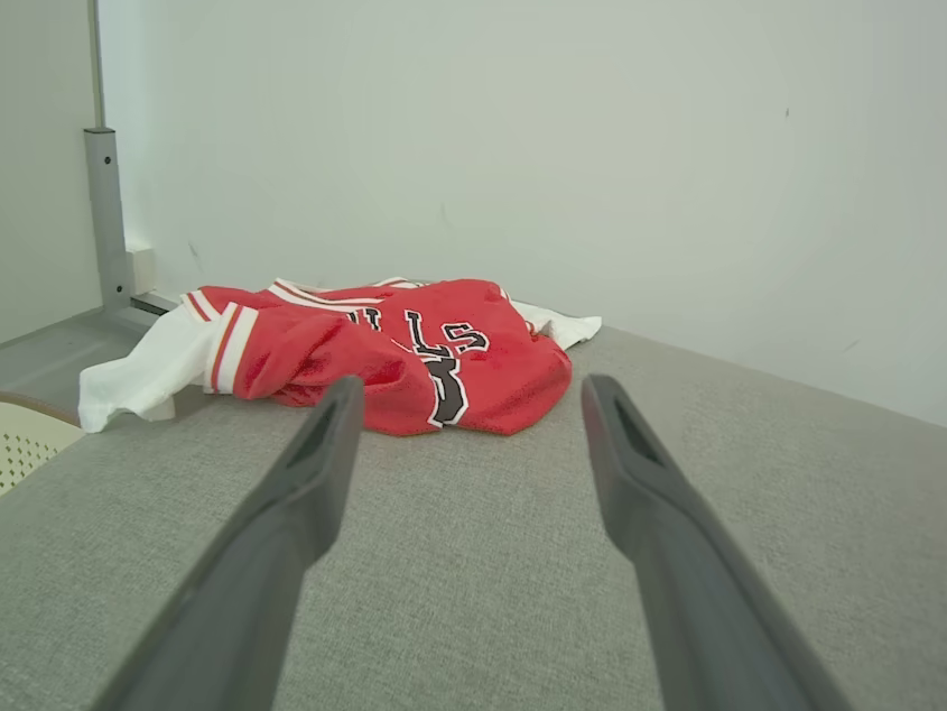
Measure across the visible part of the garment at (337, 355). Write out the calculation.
Actual span ≈ 25.8 cm
Edge pixels: (131, 353), (567, 358)
Span in pixels = √((567 - 131)² + (358 - 353)²) = 436 px
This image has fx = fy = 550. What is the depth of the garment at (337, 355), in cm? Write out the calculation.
Distance from the camera = focal length · actual span / span in pixels = 550 · 25.8 / 436 = 32.5 cm
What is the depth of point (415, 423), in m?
0.302
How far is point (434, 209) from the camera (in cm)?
76.1
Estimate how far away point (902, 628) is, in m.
0.234
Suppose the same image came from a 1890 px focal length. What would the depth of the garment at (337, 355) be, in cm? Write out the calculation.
Distance from the camera = focal length · actual span / span in pixels = 1890 · 25.8 / 436 = 111.8 cm
